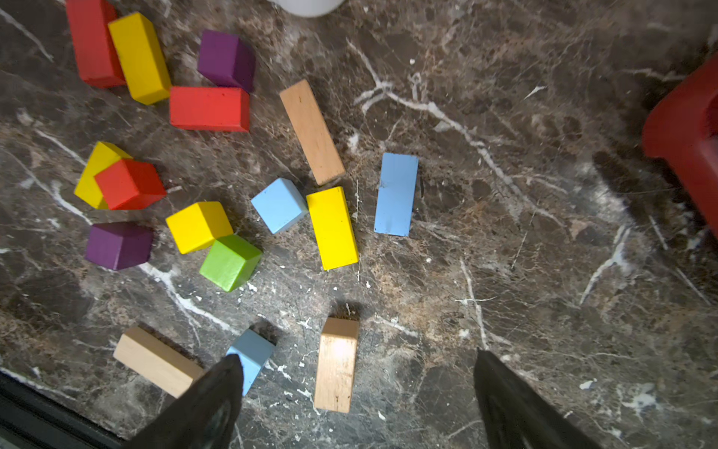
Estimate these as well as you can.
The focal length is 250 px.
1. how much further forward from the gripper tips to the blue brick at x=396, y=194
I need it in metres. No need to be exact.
Around 0.13 m.
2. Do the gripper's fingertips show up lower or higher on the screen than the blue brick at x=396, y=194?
Lower.
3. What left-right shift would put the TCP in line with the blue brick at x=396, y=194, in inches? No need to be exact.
Right by 1 in.
